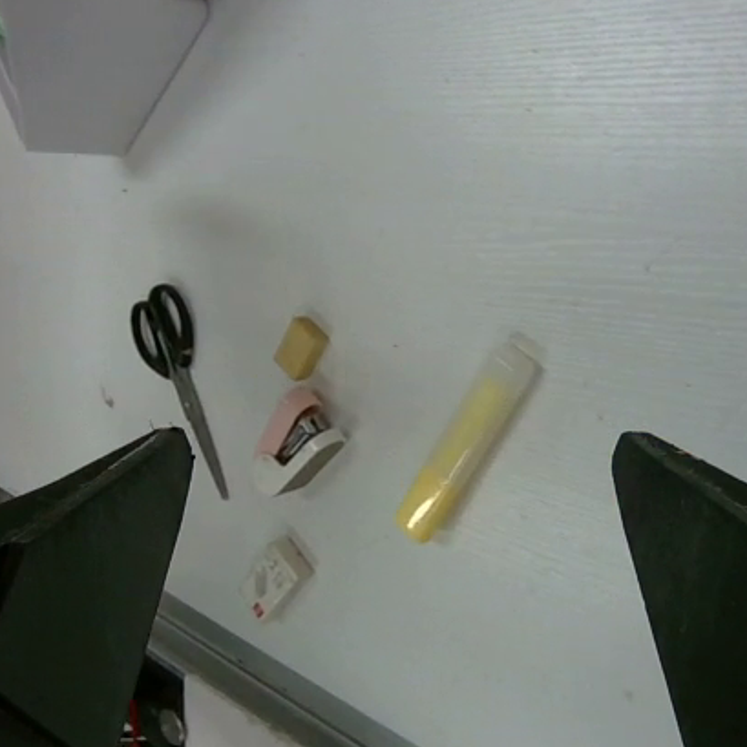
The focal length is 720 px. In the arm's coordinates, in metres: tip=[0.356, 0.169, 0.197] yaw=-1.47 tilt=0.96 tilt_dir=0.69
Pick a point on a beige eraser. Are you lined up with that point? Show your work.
Beige eraser: pixel (304, 344)
Spot straight below the gripper: (686, 356)
Gap right in the image ≈ -0.211 m
Gap up in the image ≈ -0.007 m
Image right, in the arm's axes = (cos(yaw), sin(yaw)) = (cos(-1.47), sin(-1.47)) = (0.101, -0.995)
Image up, in the arm's axes = (-sin(yaw), cos(yaw)) = (0.995, 0.101)
Move = gap right × image right + gap up × image up = -0.211 × (0.101, -0.995) + (-0.007) × (0.995, 0.101) = (-0.028, 0.209) m
Goal = tip + move = (0.356, 0.169) + (-0.028, 0.209) = (0.328, 0.378) m
Length of the move = √((-0.028)² + 0.209²) = 0.211 m
Lined up (within 0.02 m)? 0.211 ≥ 0.02, so no
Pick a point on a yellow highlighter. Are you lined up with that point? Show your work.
Yellow highlighter: pixel (506, 375)
Spot straight below the gripper: (686, 356)
Gap right in the image ≈ -0.080 m
Gap up in the image ≈ -0.014 m
Image right, in the arm's axes = (cos(yaw), sin(yaw)) = (cos(-1.47), sin(-1.47)) = (0.101, -0.995)
Image up, in the arm's axes = (-sin(yaw), cos(yaw)) = (0.995, 0.101)
Move = gap right × image right + gap up × image up = -0.080 × (0.101, -0.995) + (-0.014) × (0.995, 0.101) = (-0.022, 0.078) m
Goal = tip + move = (0.356, 0.169) + (-0.022, 0.078) = (0.334, 0.247) m
Length of the move = √((-0.022)² + 0.078²) = 0.081 m
Lined up (within 0.02 m)? 0.081 ≥ 0.02, so no
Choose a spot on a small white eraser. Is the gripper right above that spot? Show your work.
Small white eraser: pixel (280, 572)
Spot straight below the gripper: (686, 356)
Gap right in the image ≈ -0.236 m
Gap up in the image ≈ -0.151 m
Image right, in the arm's axes = (cos(yaw), sin(yaw)) = (cos(-1.47), sin(-1.47)) = (0.101, -0.995)
Image up, in the arm's axes = (-sin(yaw), cos(yaw)) = (0.995, 0.101)
Move = gap right × image right + gap up × image up = -0.236 × (0.101, -0.995) + (-0.151) × (0.995, 0.101) = (-0.174, 0.220) m
Goal = tip + move = (0.356, 0.169) + (-0.174, 0.220) = (0.182, 0.389) m
Length of the move = √((-0.174)² + 0.220²) = 0.280 m
Lined up (within 0.02 m)? 0.280 ≥ 0.02, so no
